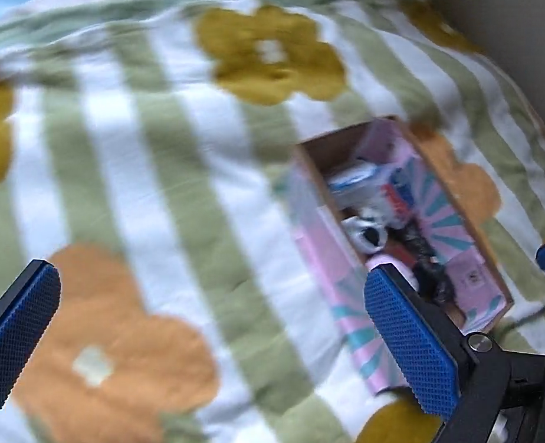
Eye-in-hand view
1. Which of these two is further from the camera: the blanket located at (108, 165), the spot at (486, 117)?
The spot at (486, 117)
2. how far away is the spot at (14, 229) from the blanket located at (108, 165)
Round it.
About 6 inches
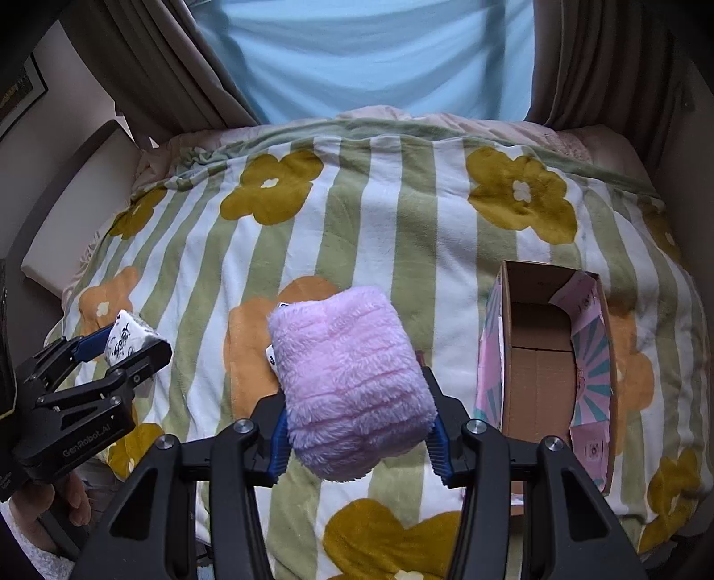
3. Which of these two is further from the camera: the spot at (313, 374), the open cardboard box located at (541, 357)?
The open cardboard box located at (541, 357)
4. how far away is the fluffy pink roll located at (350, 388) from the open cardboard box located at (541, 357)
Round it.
About 15 inches
